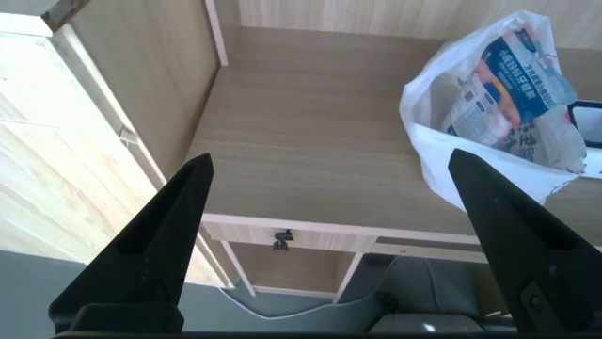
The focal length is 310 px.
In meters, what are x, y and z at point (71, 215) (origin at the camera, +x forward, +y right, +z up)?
(0.647, -0.486, -0.083)

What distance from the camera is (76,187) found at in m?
0.522

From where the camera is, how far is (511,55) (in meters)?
0.433

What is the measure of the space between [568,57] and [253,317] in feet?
3.677

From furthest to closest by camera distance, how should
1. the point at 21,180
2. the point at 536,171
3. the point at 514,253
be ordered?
the point at 21,180 → the point at 536,171 → the point at 514,253

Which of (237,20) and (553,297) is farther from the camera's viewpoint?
(237,20)

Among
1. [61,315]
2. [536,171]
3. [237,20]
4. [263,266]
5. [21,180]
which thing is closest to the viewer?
[61,315]

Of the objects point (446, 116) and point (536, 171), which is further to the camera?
point (446, 116)

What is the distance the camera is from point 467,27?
680 mm

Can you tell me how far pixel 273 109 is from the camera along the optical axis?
56.8 centimetres

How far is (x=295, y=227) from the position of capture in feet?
1.510

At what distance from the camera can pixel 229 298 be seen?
1073 millimetres

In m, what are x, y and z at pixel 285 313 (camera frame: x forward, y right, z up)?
(1.047, -0.054, -0.465)

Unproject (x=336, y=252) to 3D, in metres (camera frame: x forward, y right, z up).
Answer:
(1.026, 0.116, -0.255)

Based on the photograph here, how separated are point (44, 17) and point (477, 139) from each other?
0.538 metres

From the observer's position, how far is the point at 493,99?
0.453 metres

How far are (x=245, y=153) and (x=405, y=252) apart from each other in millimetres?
341

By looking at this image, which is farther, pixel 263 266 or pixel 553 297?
pixel 263 266

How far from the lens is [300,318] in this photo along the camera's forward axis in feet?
3.407

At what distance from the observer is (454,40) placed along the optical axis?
70.1 centimetres

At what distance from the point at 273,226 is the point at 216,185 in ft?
0.353

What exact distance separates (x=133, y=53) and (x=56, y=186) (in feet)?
1.050

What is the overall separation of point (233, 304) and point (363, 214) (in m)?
0.790
